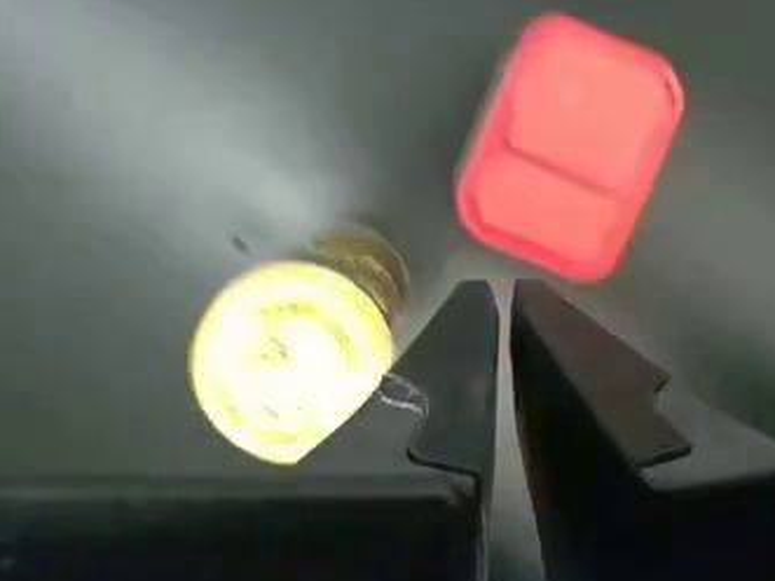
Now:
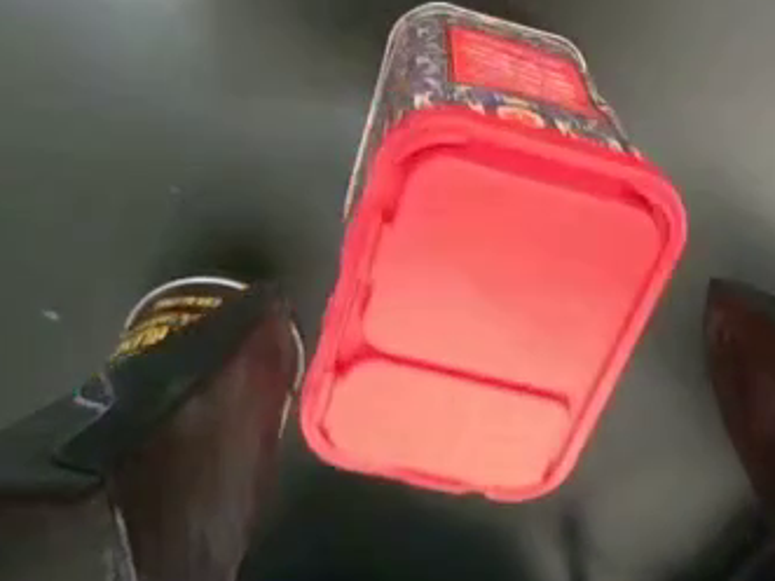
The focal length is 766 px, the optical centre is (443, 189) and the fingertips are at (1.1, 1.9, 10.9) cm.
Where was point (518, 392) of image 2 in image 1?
[589, 189]
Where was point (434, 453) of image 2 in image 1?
[539, 226]
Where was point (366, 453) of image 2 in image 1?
[499, 220]
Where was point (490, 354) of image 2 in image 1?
[576, 158]
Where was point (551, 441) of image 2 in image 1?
[606, 227]
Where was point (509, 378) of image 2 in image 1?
[584, 176]
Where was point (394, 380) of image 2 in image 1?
[520, 169]
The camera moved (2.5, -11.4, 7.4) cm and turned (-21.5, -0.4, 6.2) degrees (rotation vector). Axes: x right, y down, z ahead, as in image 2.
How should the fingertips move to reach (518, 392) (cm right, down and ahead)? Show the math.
In image 1: (589, 189)
Lens distortion: small
With the camera's turn undone = (589, 189) rotated by (21.5, 0.4, -6.2) degrees = (589, -131)
Disparity in y = -131 − 392 = -523 px
Pixels from centre = -131 − 189 = -320 px
Depth = (focal length × move down − pixels from centre × move ahead) / disparity = (766 × (-11.4) − (-320) × 7.4) / (-523) = (-8732.4 − (-2368)) / (-523) = -6364.4 / (-523) = 12.2 cm
Right of the camera = (x − centre x) × depth / focal length = (518 − 443) × 12.2 / 766 = 1.2 cm
Down from the camera = (y − centre y) × depth / focal length = (392 − 189) × 12.2 / 766 = 3.2 cm
From the fingertips = (right, down, depth) − fingertips = (1.2, 3.2, 12.2) − (1.1, 1.9, 10.9) = (0.1, 1.3, 1.3) cm
Between the fingers? maybe
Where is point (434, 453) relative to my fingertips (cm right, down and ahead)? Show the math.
In image 1: (539, 226)
Lens distortion: small
With the camera's turn undone = (539, 226) rotated by (21.5, 0.4, -6.2) degrees = (537, -82)
Disparity in y = -82 − 453 = -535 px
Pixels from centre = -82 − 189 = -271 px
Depth = (focal length × move down − pixels from centre × move ahead) / disparity = (766 × (-11.4) − (-271) × 7.4) / (-535) = (-8732.4 − (-2005.4)) / (-535) = -6727 / (-535) = 12.6 cm
Right of the camera = (x − centre x) × depth / focal length = (434 − 443) × 12.6 / 766 = -0.1 cm
Down from the camera = (y − centre y) × depth / focal length = (453 − 189) × 12.6 / 766 = 4.3 cm
From the fingertips = (right, down, depth) − fingertips = (-0.1, 4.3, 12.6) − (1.1, 1.9, 10.9) = (-1.2, 2.4, 1.7) cm
Between the fingers? no
